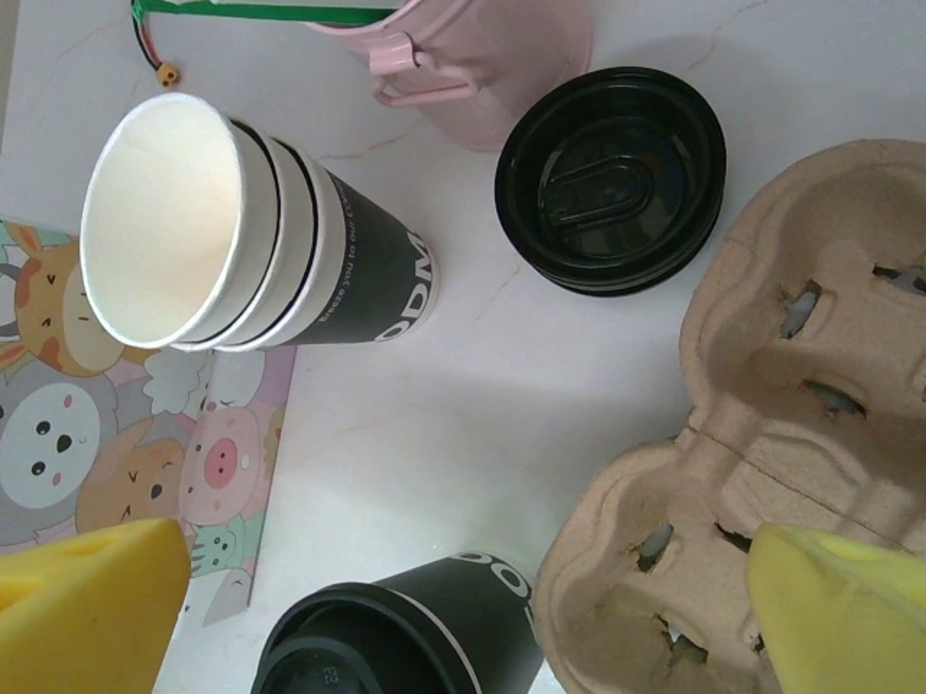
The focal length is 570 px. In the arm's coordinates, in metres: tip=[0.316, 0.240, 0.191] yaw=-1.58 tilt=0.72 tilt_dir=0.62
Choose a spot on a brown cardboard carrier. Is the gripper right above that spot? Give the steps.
Brown cardboard carrier: pixel (805, 433)
Going straight down, the gripper lands at: (620, 472)
Gap right in the image ≈ 0.057 m
Gap up in the image ≈ 0.016 m
Image right, in the arm's axes = (cos(yaw), sin(yaw)) = (cos(-1.58), sin(-1.58)) = (-0.009, -1.000)
Image up, in the arm's axes = (-sin(yaw), cos(yaw)) = (1.000, -0.009)
Move = gap right × image right + gap up × image up = 0.057 × (-0.009, -1.000) + 0.016 × (1.000, -0.009) = (0.015, -0.057) m
Goal = tip + move = (0.316, 0.240) + (0.015, -0.057) = (0.331, 0.183) m
Distance to move = √(0.015² + (-0.057)²) = 0.059 m
Lined up (within 0.02 m)? 0.059 ≥ 0.02, so no
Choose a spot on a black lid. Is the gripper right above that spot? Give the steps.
Black lid: pixel (612, 169)
Going straight down, the gripper lands at: (620, 472)
Gap right in the image ≈ -0.006 m
Gap up in the image ≈ 0.123 m
Image right, in the arm's axes = (cos(yaw), sin(yaw)) = (cos(-1.58), sin(-1.58)) = (-0.009, -1.000)
Image up, in the arm's axes = (-sin(yaw), cos(yaw)) = (1.000, -0.009)
Move = gap right × image right + gap up × image up = -0.006 × (-0.009, -1.000) + 0.123 × (1.000, -0.009) = (0.123, 0.005) m
Goal = tip + move = (0.316, 0.240) + (0.123, 0.005) = (0.439, 0.245) m
Distance to move = √(0.123² + 0.005²) = 0.123 m
Lined up (within 0.02 m)? 0.123 ≥ 0.02, so no
